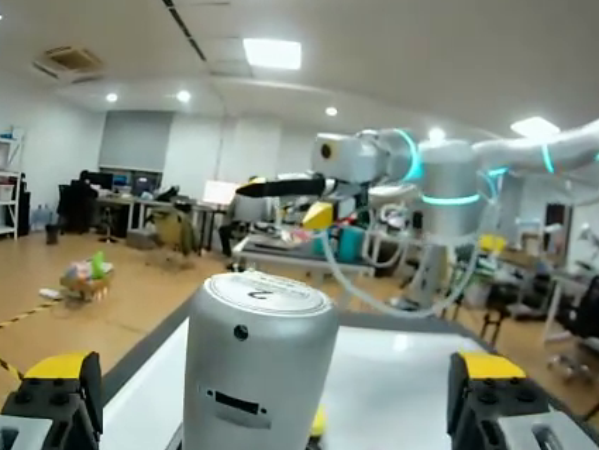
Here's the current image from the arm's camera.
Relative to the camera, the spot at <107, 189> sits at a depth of 4.57 m.
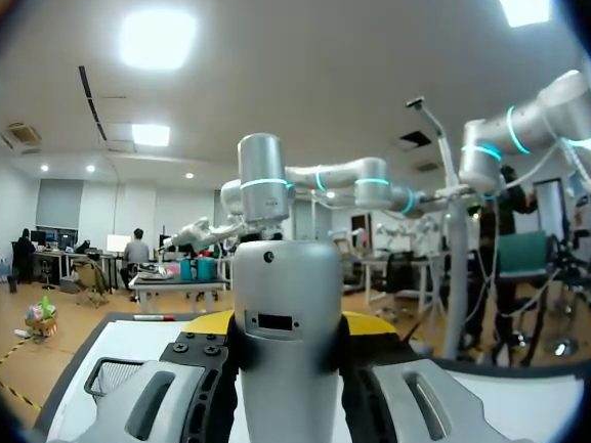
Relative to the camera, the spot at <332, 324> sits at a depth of 0.08 m.
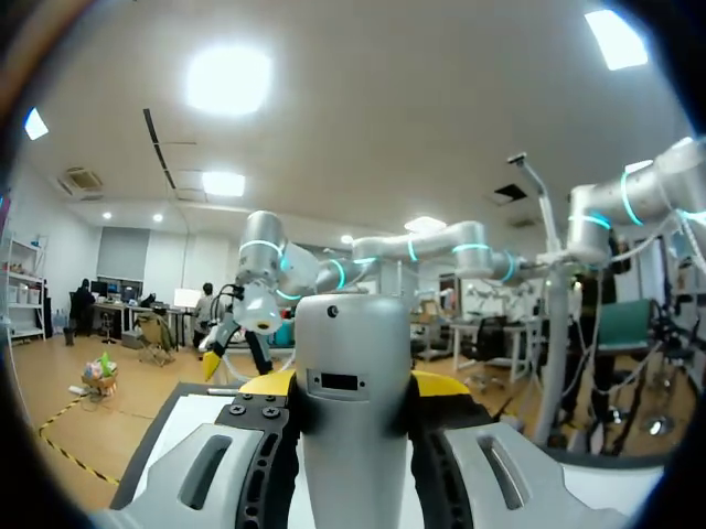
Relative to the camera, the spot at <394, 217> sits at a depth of 4.14 m.
